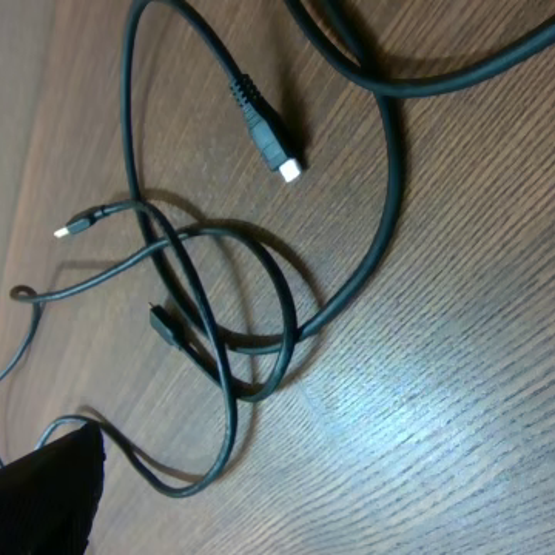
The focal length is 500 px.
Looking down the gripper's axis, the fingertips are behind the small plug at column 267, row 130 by 0.134 m.
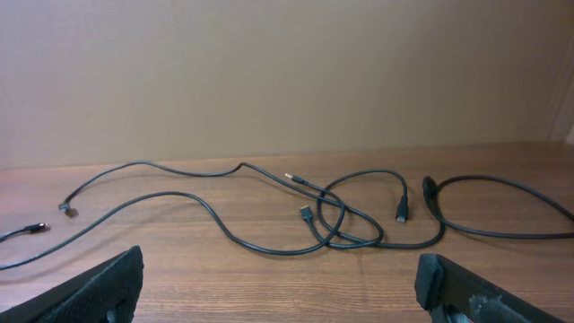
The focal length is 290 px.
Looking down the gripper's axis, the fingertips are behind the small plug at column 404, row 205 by 0.280 m.
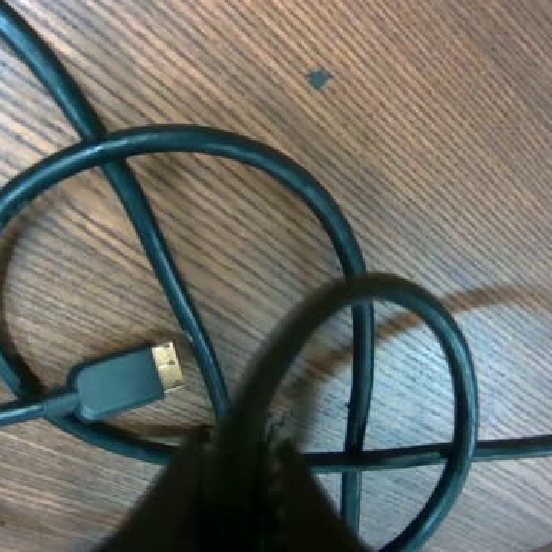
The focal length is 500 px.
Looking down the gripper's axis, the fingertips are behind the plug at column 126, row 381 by 0.029 m.
